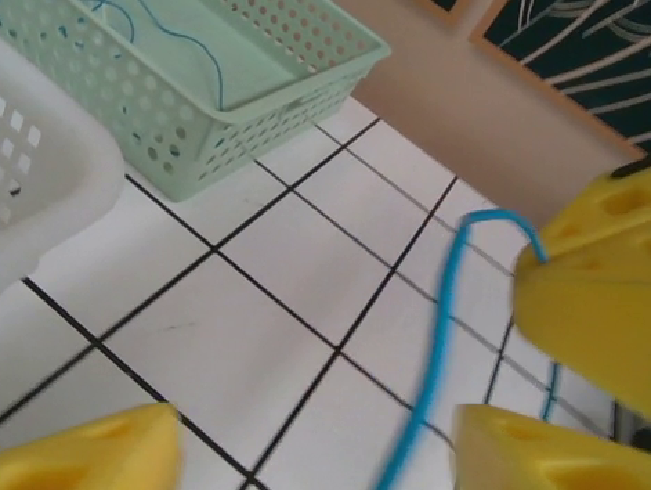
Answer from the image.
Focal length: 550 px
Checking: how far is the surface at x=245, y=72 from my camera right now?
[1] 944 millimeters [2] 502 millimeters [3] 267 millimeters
[2]

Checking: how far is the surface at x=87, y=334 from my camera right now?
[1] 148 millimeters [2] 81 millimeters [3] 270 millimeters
[3]

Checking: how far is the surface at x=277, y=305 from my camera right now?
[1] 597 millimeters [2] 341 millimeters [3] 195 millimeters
[2]

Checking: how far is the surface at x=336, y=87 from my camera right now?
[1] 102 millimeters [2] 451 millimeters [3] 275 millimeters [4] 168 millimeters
[2]

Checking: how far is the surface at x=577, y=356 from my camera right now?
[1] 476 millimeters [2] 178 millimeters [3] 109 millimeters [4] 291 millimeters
[3]

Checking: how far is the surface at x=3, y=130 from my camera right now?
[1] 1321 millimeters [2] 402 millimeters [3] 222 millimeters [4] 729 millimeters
[3]

